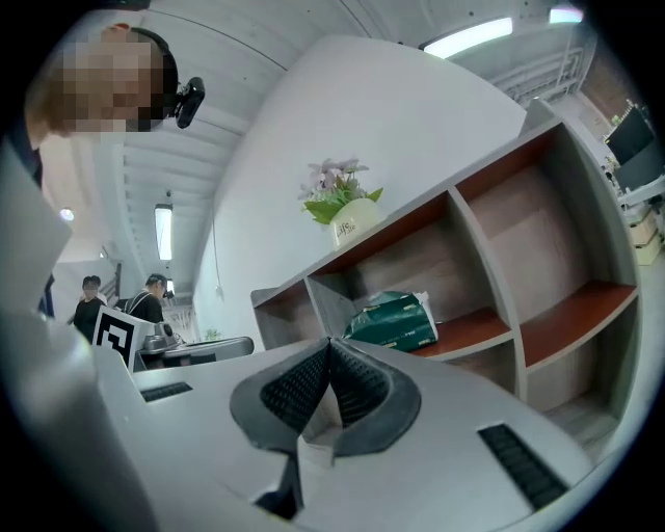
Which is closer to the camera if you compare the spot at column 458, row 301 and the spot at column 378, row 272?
spot at column 458, row 301
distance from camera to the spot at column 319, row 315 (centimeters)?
32.1
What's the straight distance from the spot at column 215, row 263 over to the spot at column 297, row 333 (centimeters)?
132.4
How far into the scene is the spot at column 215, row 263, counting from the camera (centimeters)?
134.9
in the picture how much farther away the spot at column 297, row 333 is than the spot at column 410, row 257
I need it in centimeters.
22.8
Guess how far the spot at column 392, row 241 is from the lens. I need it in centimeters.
32.8
